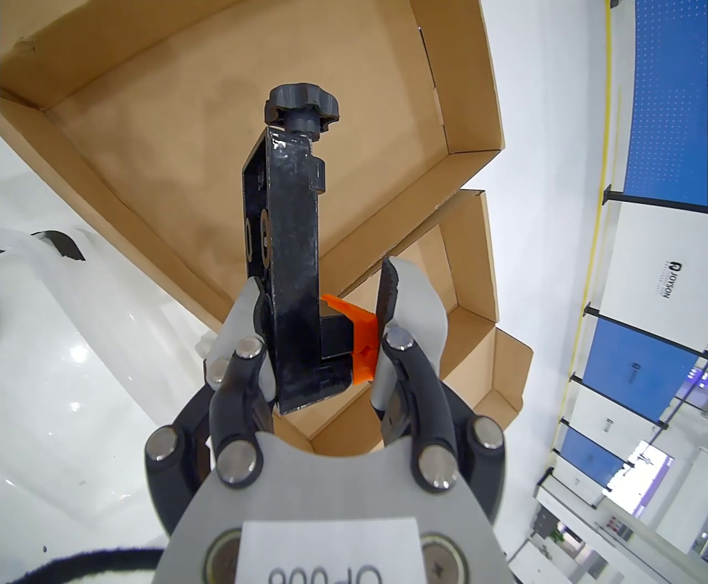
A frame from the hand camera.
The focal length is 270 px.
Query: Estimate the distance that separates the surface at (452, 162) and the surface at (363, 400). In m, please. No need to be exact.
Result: Close to 0.33 m.
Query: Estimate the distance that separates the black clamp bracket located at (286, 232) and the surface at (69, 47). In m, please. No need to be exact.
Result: Close to 0.16 m.
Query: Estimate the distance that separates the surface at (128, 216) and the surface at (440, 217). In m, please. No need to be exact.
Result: Close to 0.25 m.
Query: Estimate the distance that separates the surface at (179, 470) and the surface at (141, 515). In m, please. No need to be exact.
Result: Close to 0.34 m.
